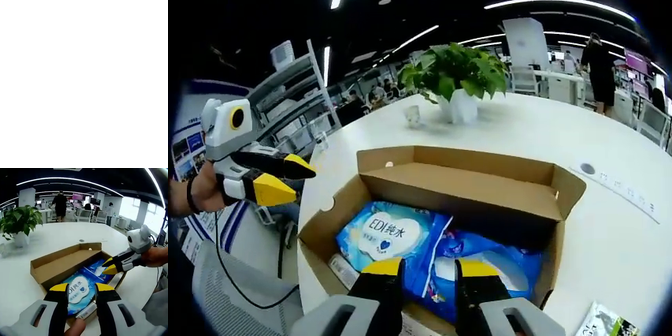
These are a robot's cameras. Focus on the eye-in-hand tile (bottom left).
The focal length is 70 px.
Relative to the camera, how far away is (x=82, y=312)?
0.165m

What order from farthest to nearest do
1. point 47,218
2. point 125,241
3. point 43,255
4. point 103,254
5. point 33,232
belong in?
1. point 47,218
2. point 125,241
3. point 33,232
4. point 43,255
5. point 103,254

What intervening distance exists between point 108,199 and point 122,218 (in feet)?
9.243

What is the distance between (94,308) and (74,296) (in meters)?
0.073

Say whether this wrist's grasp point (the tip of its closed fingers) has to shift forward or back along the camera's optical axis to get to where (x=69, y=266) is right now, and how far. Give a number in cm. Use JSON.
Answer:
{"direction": "forward", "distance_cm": 11.7}

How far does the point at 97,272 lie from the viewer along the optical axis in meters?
0.280

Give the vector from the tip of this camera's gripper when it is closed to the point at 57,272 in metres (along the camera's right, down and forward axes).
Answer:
(-0.077, 0.015, 0.088)

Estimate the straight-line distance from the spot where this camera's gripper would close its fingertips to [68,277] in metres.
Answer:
0.137

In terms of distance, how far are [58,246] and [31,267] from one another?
301 millimetres

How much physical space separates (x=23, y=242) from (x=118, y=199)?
6896 millimetres

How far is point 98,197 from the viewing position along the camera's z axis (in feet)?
16.668

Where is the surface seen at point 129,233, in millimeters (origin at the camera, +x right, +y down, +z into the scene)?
(138, -55, 188)

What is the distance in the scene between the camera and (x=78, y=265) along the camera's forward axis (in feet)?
0.834

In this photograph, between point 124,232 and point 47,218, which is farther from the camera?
point 124,232

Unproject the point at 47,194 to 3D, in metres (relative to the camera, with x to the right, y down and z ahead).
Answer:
(-3.071, -4.877, 4.262)

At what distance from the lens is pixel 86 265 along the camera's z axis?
0.293 metres

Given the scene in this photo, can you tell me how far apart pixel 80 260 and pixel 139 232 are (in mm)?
224

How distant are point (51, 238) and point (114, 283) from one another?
54.3 cm

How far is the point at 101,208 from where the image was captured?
5.794 meters

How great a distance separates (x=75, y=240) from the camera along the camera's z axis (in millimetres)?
564

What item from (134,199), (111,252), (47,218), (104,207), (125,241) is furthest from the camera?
(104,207)

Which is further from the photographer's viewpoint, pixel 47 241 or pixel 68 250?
pixel 47 241

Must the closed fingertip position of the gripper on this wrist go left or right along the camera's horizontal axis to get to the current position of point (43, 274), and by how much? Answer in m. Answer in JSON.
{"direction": "left", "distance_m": 0.128}

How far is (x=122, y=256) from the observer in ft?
0.767

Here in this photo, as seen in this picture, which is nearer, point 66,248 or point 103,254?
point 103,254

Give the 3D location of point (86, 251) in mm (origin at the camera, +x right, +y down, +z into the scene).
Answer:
(10, -3, 383)

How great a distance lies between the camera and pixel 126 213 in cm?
436.6
